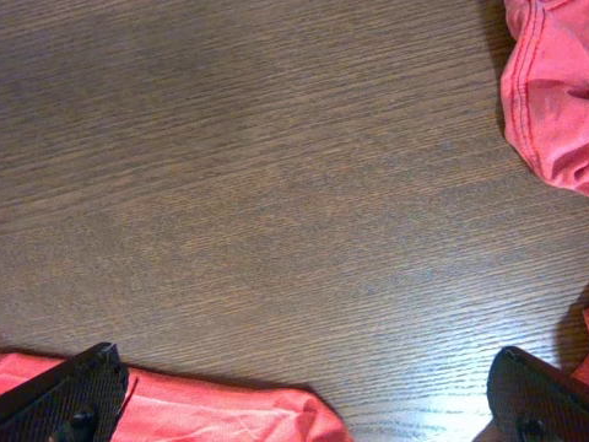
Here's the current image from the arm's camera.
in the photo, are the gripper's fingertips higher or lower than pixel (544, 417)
In the photo, the gripper's fingertips appear higher than pixel (544, 417).
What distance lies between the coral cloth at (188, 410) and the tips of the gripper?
It's 165 millimeters.
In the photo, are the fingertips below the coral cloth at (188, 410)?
No.
